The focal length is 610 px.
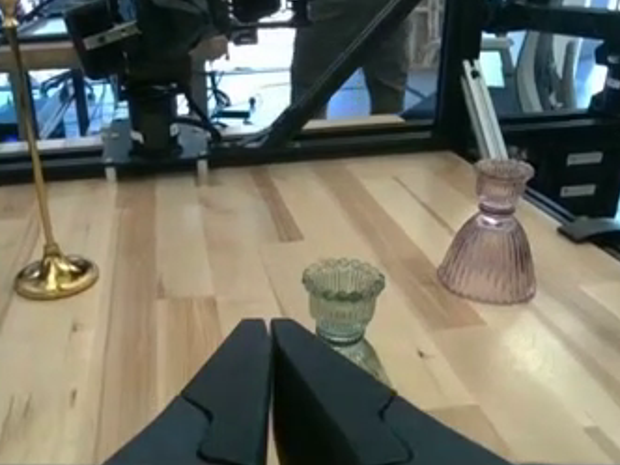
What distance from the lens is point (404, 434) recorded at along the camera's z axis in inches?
2.62

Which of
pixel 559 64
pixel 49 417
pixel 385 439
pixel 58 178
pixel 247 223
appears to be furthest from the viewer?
pixel 559 64

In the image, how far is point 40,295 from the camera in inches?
18.15

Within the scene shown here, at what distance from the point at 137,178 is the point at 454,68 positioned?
41.6cm

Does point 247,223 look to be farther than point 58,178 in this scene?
No

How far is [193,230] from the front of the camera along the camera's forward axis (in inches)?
23.14

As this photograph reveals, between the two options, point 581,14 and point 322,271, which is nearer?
point 322,271

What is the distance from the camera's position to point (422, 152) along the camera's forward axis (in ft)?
2.693

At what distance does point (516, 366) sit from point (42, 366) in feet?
1.019

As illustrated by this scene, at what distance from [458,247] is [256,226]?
0.648 ft

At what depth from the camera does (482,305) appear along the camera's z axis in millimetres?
476

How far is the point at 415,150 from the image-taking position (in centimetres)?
82.3

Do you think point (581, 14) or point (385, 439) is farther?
point (581, 14)

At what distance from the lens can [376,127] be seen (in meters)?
0.852

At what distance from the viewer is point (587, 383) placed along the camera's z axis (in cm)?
39.6

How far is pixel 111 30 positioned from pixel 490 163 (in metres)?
0.339

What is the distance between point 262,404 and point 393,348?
360mm

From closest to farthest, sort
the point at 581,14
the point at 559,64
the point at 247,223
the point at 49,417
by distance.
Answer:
the point at 49,417 < the point at 247,223 < the point at 581,14 < the point at 559,64

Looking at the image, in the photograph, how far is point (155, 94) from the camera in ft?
2.277

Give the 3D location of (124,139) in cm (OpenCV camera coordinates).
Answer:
(-24.2, -12.1, 76.1)

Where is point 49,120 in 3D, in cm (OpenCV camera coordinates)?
(-112.4, -48.6, 248.0)

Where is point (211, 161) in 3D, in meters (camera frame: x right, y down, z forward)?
(-0.126, -0.090, 0.761)

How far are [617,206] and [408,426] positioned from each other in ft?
3.121
